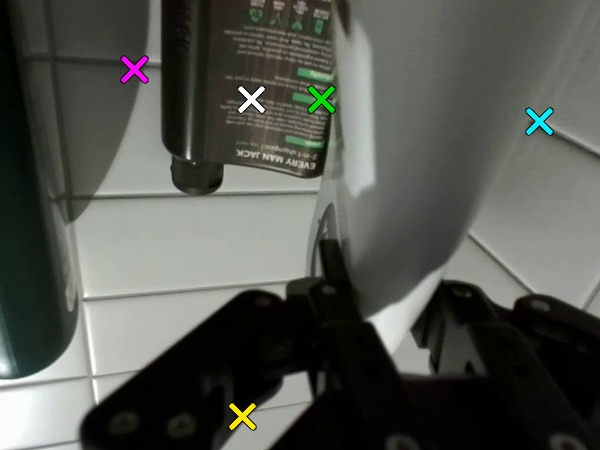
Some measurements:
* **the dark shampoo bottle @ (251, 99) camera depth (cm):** 17
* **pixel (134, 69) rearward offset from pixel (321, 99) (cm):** 5
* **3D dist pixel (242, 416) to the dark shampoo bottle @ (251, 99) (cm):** 11
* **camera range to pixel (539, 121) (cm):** 22
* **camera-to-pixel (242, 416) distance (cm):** 11
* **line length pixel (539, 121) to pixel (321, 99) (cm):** 12
